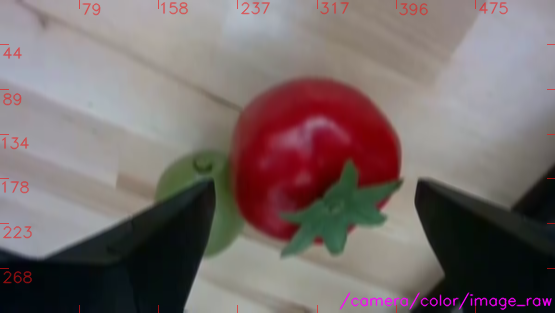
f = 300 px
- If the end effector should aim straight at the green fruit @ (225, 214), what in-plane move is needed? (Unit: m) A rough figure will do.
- 0.04 m to the left, then 0.03 m down
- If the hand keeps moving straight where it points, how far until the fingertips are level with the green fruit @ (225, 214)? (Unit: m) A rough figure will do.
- about 0.03 m
